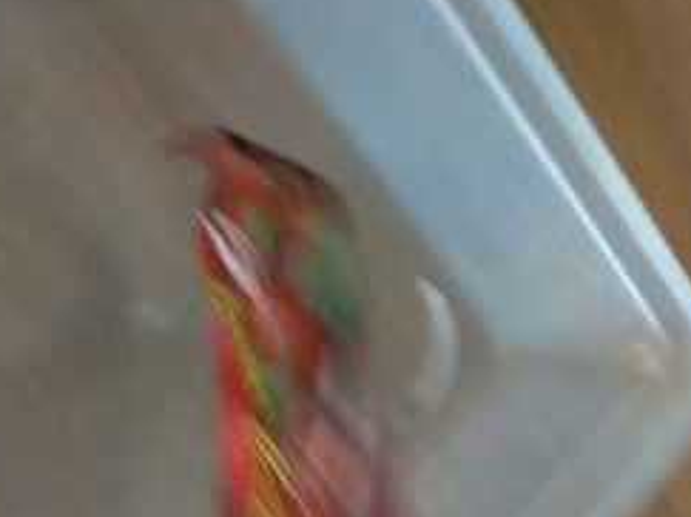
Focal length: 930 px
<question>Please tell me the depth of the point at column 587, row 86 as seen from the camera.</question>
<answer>34.3 cm</answer>
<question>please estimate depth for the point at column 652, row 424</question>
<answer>22.5 cm</answer>
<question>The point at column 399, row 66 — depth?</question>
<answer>27.4 cm</answer>
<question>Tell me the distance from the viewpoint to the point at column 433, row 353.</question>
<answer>30.9 cm</answer>
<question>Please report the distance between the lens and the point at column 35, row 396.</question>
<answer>27.3 cm</answer>
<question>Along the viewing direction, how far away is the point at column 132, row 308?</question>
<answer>28.2 cm</answer>
